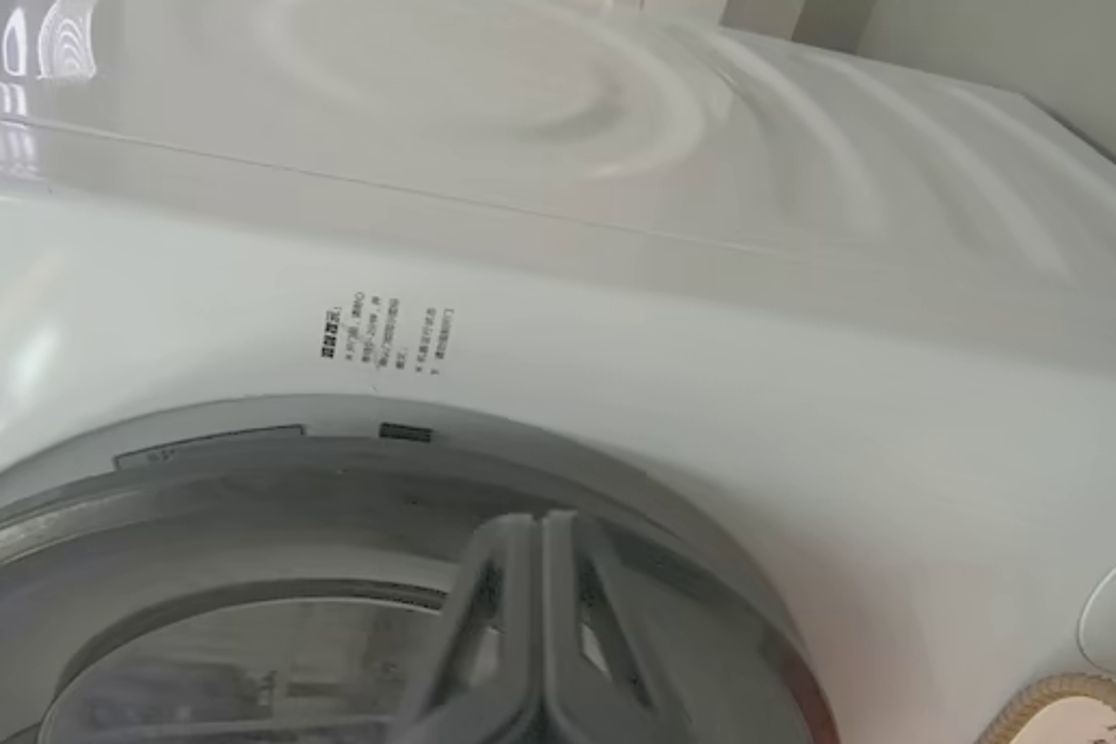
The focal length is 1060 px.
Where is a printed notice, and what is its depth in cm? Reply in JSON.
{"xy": [388, 329], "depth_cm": 40.3}
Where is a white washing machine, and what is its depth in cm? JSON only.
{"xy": [81, 254], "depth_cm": 38.1}
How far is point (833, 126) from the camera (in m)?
0.620
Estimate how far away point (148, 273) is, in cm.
38.7
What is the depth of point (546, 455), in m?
0.423
